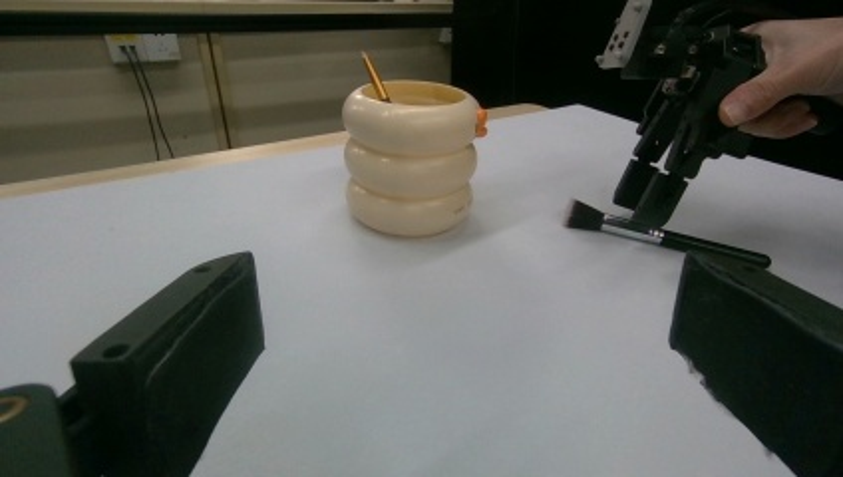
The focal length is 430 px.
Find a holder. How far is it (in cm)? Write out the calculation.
Location: (410, 158)
Opposite edges: (344, 159), (476, 159)
Span in pixels = 476 − 344 = 132 px
Real span ≈ 9.7 cm
Distance = focal length × real span / span in pixels = 430 × 9.7 / 132 = 31.6 cm
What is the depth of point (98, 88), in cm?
117.5
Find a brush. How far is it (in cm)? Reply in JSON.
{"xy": [661, 237], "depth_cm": 33.5}
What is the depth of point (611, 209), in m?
0.390
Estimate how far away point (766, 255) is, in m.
0.317
